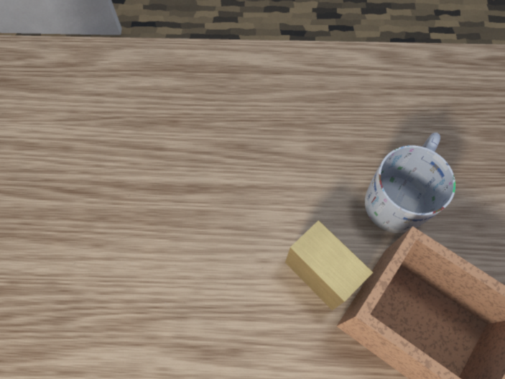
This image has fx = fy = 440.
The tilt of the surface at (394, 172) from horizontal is 85°.
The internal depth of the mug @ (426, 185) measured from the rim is 0.067 m.
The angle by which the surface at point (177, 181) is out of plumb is 90°.
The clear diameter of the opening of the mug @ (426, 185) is 0.071 m.
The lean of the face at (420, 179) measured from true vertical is 4°.
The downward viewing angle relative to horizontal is 68°.
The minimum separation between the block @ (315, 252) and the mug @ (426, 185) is 0.061 m.
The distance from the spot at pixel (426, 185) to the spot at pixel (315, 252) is 0.164 m.
